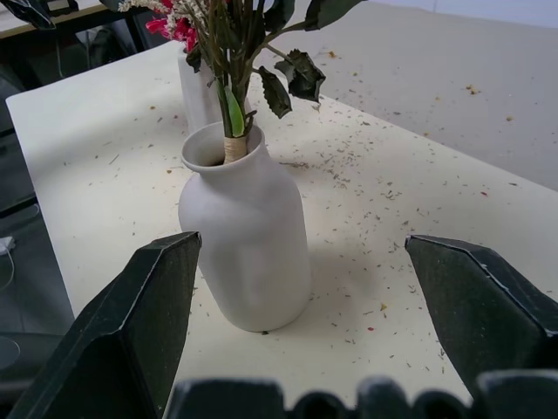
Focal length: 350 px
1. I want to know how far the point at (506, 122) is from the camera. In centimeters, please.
41.1
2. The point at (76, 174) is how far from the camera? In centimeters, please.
43.8
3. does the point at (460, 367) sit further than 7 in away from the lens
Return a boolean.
False
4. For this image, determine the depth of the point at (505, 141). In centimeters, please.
38.6
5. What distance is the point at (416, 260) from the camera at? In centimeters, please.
10.1
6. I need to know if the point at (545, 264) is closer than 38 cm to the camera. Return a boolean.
True
